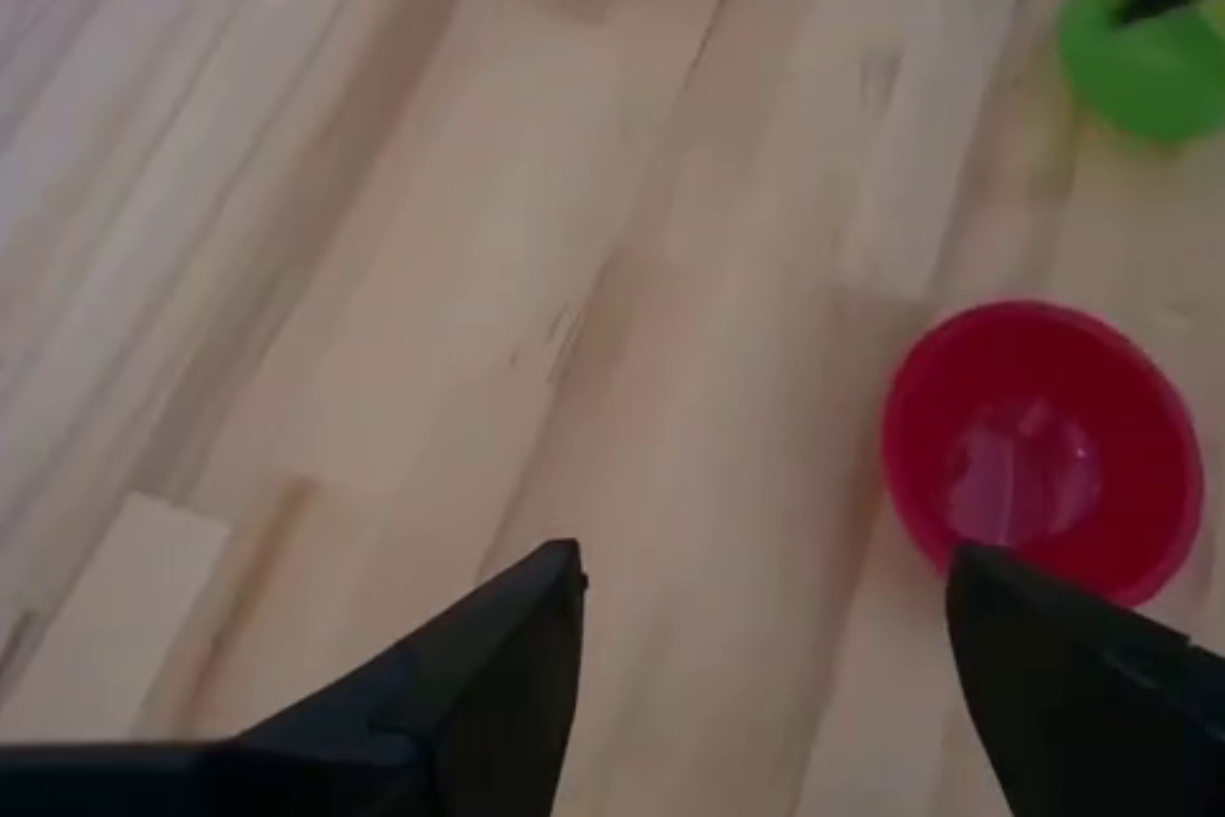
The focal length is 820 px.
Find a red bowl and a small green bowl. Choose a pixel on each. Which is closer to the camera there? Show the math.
Red bowl: pixel (1043, 468), depth ≈ 33.3 cm
Small green bowl: pixel (1180, 69), depth ≈ 37.4 cm
Compare the depths: 33.3 < 37.4
Closer: red bowl
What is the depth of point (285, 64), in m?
0.363
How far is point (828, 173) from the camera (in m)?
0.372
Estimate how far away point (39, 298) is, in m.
0.323
